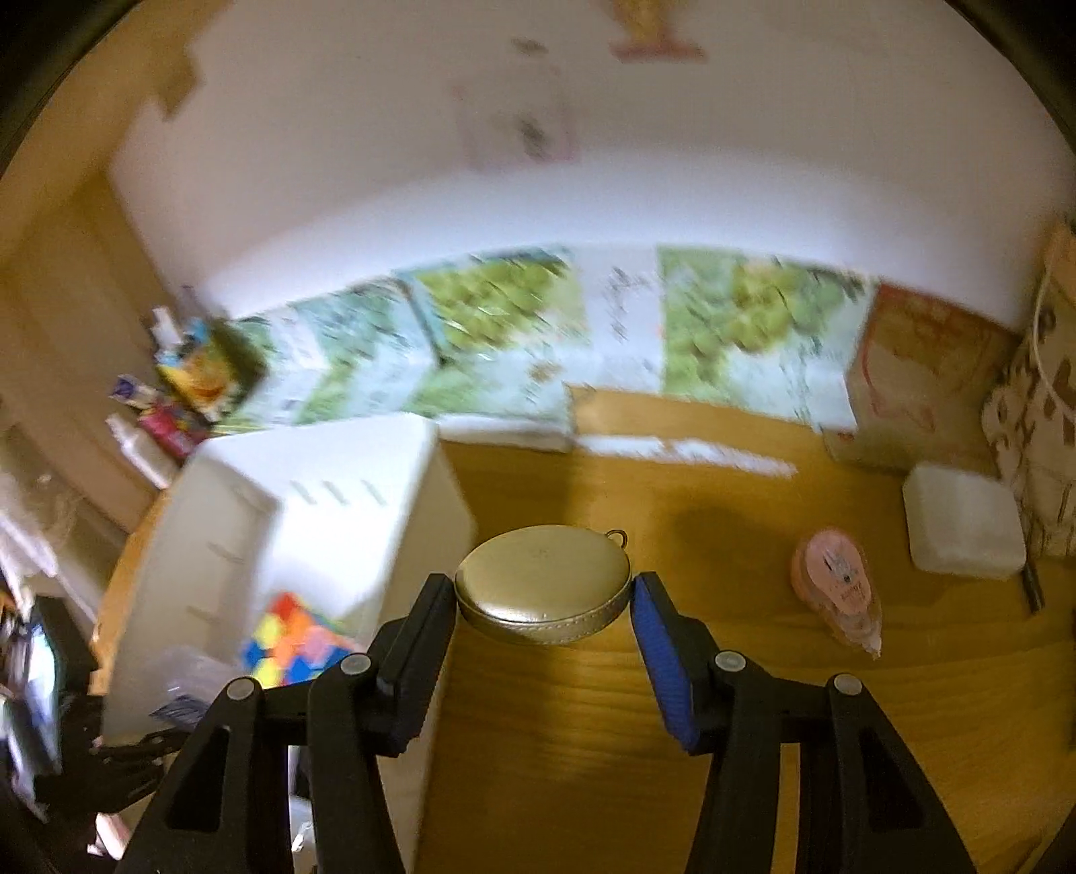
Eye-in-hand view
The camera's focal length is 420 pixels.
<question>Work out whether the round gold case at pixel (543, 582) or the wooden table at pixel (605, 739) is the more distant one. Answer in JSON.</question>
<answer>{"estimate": "wooden table"}</answer>
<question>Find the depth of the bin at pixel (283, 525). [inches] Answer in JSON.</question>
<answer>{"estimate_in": 12.2}</answer>
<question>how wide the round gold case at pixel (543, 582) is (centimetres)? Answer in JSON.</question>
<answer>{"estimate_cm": 4.9}</answer>
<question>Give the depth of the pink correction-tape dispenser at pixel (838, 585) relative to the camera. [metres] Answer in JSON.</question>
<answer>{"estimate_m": 0.181}</answer>
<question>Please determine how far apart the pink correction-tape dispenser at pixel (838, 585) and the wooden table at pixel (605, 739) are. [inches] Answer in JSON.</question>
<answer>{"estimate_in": 5.9}</answer>
